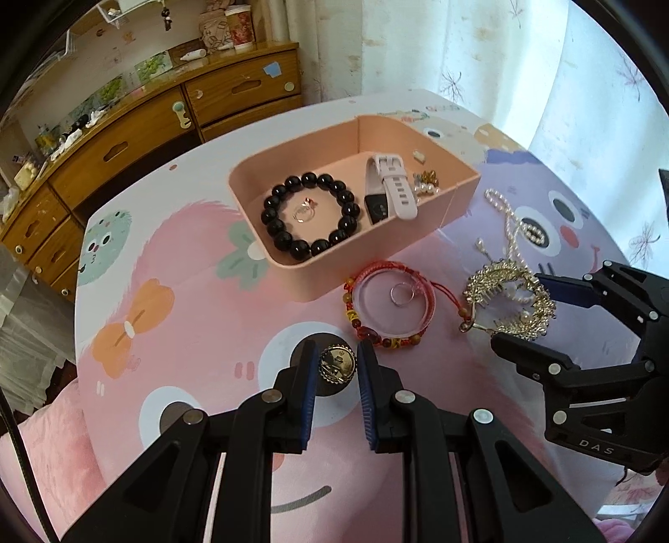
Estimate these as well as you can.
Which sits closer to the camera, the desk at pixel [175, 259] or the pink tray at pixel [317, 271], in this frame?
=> pink tray
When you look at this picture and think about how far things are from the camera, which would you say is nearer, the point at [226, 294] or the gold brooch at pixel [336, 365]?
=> gold brooch at pixel [336, 365]
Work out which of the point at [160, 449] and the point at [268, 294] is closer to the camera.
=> point at [160, 449]
